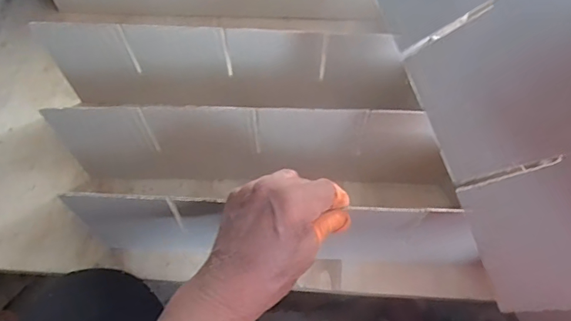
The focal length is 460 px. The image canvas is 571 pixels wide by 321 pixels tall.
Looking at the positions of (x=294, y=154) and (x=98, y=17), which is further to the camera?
(x=98, y=17)

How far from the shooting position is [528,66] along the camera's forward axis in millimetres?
271

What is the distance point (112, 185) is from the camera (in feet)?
1.656

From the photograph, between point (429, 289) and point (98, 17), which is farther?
point (98, 17)

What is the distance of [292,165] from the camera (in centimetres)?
48.0

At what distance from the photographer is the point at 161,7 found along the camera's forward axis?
0.614 meters

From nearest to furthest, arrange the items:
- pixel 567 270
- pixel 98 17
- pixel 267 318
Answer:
pixel 567 270 < pixel 98 17 < pixel 267 318

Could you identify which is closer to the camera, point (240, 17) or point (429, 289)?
point (429, 289)

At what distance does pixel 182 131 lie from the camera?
0.431 meters

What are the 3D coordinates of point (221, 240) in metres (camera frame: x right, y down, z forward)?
(-0.044, 0.055, 0.319)

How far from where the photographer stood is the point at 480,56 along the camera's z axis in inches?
11.39

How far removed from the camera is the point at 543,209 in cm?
28.2

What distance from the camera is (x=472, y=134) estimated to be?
305 millimetres

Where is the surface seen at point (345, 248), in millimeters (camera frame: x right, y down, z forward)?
(63, 92, 482)

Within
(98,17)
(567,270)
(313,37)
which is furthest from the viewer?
(98,17)

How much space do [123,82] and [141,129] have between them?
125 mm

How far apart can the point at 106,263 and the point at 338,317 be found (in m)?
0.423

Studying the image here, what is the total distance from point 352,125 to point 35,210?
1.130 feet

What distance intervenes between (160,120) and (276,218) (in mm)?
178

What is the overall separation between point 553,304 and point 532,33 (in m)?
0.164

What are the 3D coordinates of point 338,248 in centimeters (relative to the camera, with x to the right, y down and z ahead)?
(5.5, 9.1, 48.4)

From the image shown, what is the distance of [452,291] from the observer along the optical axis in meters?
0.449

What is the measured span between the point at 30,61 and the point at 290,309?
0.526 m
